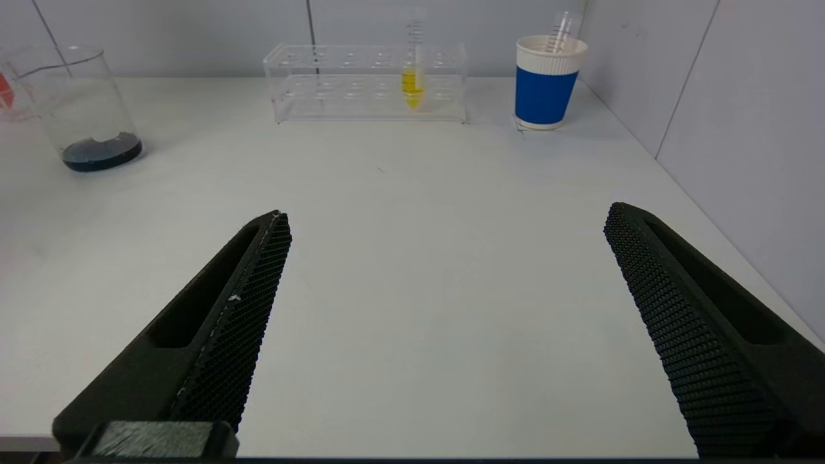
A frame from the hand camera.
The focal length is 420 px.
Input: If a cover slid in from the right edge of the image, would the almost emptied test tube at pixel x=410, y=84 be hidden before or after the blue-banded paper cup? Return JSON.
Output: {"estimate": "after"}
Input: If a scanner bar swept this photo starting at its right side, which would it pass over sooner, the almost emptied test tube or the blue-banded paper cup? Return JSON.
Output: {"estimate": "the blue-banded paper cup"}
